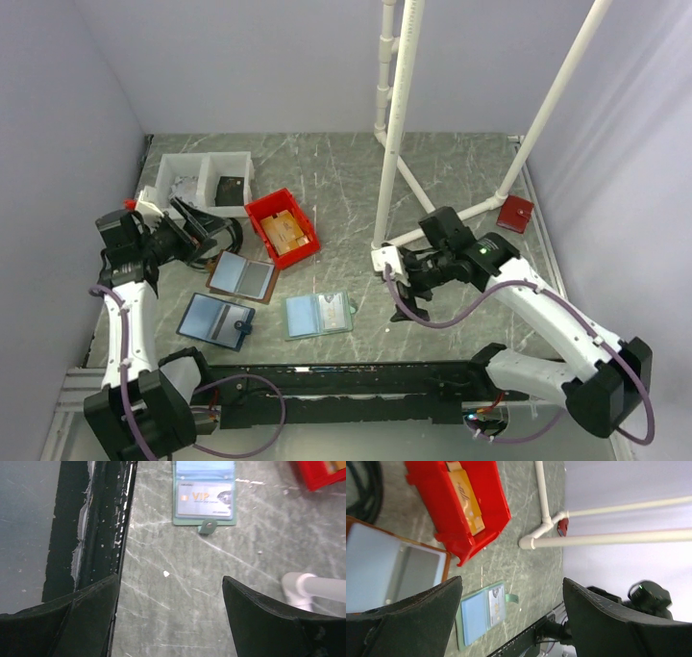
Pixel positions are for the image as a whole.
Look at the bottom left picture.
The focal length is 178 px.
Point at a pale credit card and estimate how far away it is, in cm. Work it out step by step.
Pixel: (205, 500)
Endpoints: (177, 497), (232, 499)
Apparent size = √((232 - 177)² + (499 - 497)²) = 55 px
Real size ≈ 8.9 cm
Distance from the camera = focal length × real size / apparent size = 178 × 8.9 / 55 = 28.8 cm
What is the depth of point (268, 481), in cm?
29.7
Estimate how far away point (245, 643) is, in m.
0.100
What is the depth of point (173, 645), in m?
0.291
